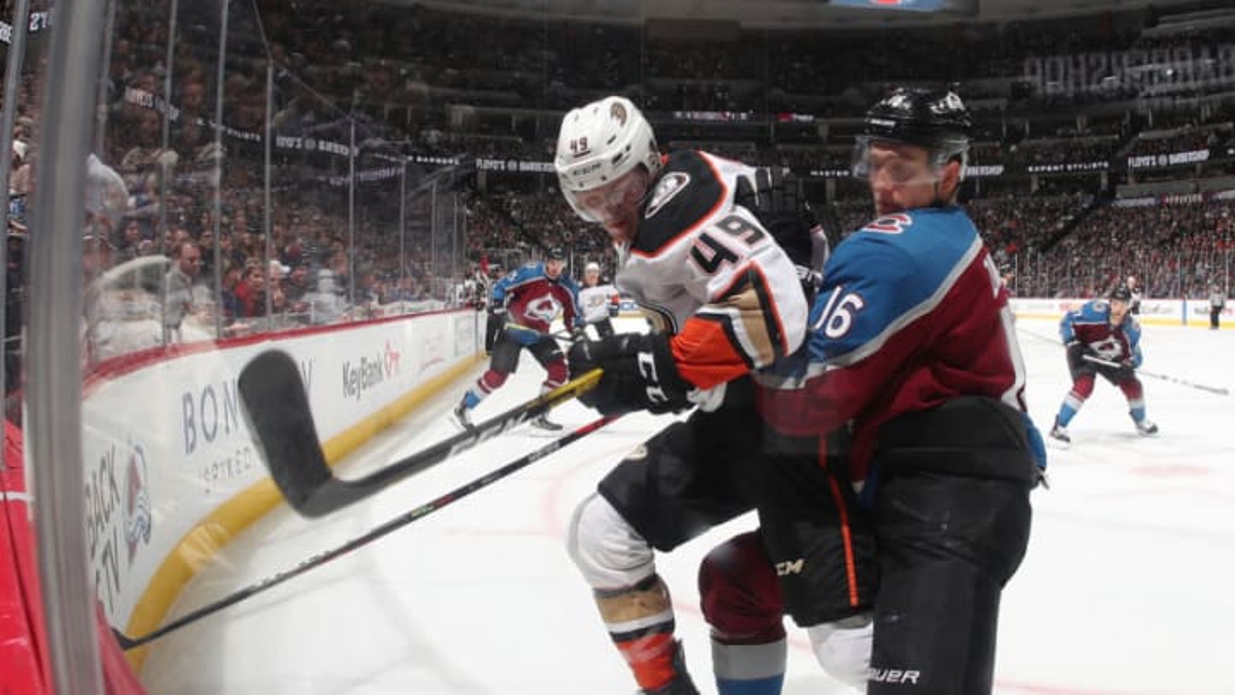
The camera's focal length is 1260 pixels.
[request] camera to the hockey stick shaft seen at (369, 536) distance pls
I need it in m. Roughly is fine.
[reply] 3.2 m
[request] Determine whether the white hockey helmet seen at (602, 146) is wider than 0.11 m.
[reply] yes
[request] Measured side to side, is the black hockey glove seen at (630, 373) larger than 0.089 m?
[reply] yes
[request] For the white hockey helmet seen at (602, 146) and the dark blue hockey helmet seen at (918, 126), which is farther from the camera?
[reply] the white hockey helmet
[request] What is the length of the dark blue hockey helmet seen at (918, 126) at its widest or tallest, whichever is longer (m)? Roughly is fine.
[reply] 0.2 m
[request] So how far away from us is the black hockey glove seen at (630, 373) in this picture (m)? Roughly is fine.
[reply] 2.8 m
